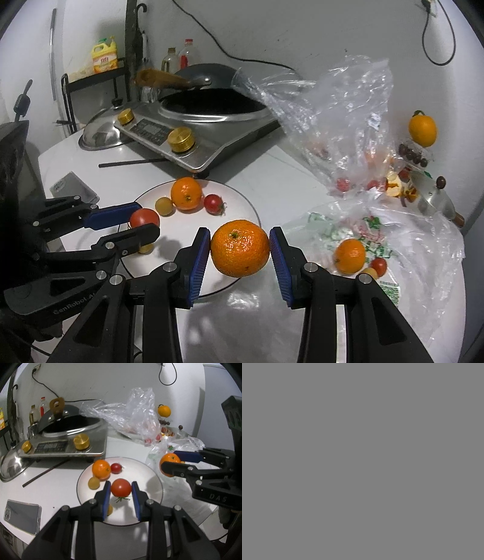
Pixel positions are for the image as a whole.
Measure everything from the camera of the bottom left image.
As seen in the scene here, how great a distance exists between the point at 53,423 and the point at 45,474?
208 mm

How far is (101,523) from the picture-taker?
13.7 centimetres

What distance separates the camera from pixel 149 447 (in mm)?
387

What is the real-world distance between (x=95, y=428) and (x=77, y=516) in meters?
0.289

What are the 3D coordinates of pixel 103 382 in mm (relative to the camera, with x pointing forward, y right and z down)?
(449, -115, -518)

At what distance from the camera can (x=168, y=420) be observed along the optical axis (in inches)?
22.21

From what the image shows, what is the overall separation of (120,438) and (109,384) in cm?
41.2

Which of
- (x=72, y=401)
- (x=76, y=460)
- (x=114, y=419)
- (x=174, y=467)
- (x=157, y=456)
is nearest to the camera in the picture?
(x=174, y=467)

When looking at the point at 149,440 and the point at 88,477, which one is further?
the point at 149,440

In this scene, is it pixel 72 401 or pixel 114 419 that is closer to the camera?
pixel 114 419

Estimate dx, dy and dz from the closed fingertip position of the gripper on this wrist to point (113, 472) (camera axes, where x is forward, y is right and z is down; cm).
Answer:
(9.7, -1.6, -0.6)

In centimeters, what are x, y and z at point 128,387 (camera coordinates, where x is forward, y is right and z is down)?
(49.2, 5.9, -51.1)

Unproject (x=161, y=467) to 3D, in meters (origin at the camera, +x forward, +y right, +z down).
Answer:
(0.130, 0.062, 0.009)

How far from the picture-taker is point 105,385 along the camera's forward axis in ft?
1.515

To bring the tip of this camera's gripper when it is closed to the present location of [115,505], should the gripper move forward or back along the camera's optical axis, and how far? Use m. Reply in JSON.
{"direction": "forward", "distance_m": 0.032}

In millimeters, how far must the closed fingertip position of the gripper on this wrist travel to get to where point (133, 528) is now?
88

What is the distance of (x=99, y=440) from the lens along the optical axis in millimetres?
232

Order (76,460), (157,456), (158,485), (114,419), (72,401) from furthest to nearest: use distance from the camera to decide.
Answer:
(72,401) > (114,419) > (157,456) > (76,460) > (158,485)

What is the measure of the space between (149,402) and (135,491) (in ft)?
1.312

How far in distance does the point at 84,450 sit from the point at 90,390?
0.524 metres

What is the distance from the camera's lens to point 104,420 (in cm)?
37.1

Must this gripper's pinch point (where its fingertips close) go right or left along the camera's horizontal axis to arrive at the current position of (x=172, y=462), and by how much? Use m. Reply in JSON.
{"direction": "right", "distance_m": 0.075}

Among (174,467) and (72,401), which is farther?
(72,401)

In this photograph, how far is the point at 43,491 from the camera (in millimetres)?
165

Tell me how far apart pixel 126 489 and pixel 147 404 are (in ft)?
1.257

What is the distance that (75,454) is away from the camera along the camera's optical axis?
0.202 meters

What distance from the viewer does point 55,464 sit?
24.8cm
